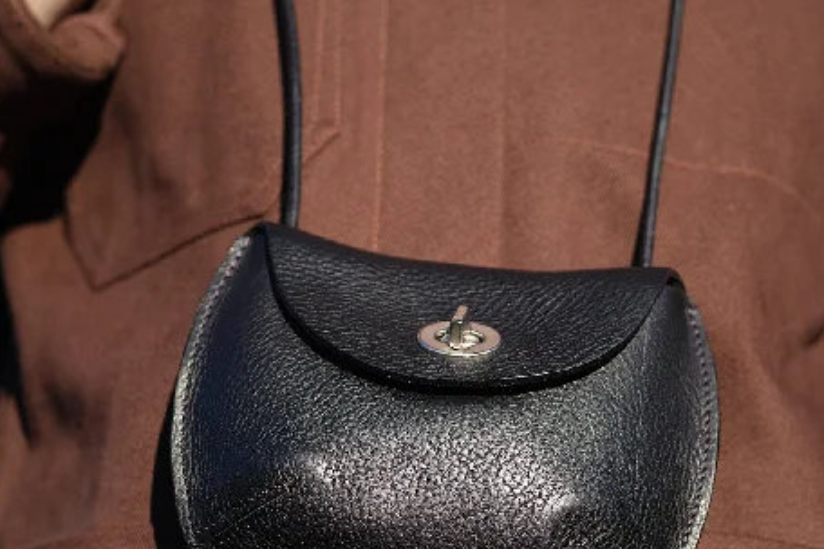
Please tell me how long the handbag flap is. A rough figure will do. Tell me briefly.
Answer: Roughly 5 in.
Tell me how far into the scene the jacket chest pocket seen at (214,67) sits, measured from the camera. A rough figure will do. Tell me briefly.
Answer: Its depth is about 44 in.
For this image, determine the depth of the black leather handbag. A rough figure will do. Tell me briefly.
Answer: That's 38 in.
